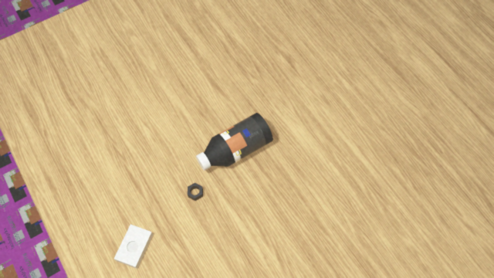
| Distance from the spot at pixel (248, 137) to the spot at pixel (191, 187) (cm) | 13.2 centimetres |
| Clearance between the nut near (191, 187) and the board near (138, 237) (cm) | 8.7 centimetres |
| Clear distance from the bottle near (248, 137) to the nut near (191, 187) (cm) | 2.5 centimetres |
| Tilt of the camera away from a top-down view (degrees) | 28 deg |
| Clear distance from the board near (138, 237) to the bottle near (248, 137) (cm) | 13.6 centimetres |
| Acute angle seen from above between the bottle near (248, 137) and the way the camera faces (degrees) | 60 deg |
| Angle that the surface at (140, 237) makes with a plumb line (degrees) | 90 deg |
